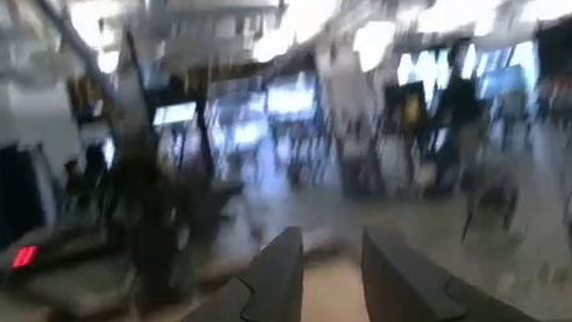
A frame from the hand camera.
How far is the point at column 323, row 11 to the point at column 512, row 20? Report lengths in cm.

209.2 cm.

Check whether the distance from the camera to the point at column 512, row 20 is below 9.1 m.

Yes.

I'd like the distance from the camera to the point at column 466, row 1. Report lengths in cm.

433.8 cm.

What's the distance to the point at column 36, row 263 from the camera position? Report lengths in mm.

1083 mm.

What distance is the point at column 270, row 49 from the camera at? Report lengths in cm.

499.5 cm.

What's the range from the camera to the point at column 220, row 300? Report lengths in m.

0.064 m.

